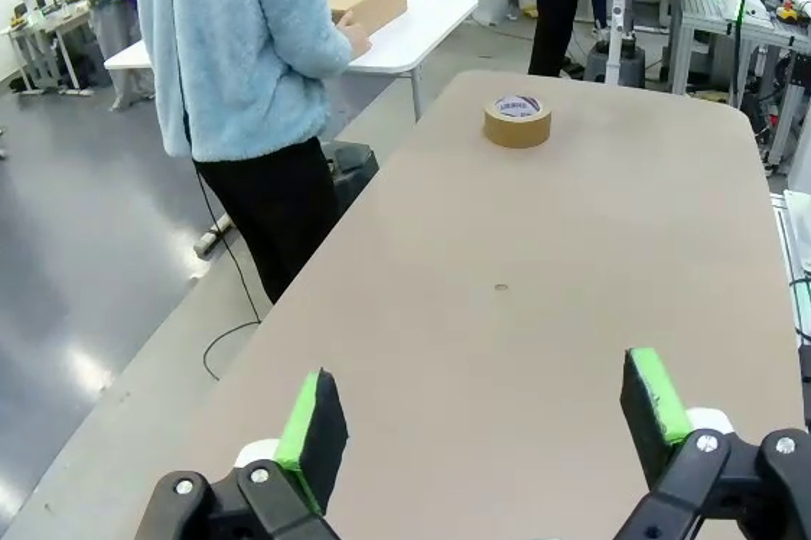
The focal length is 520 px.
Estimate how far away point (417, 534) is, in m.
0.377
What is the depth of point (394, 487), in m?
0.411
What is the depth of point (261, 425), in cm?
46.0
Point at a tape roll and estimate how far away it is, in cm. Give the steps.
Pixel: (518, 122)
Edges: (485, 122), (550, 122)
Size in pixels = 550 - 485 = 65 px
True size ≈ 10.5 cm
Depth = focal length * true size / size in pixels = 520 * 10.5 / 65 = 84.0 cm
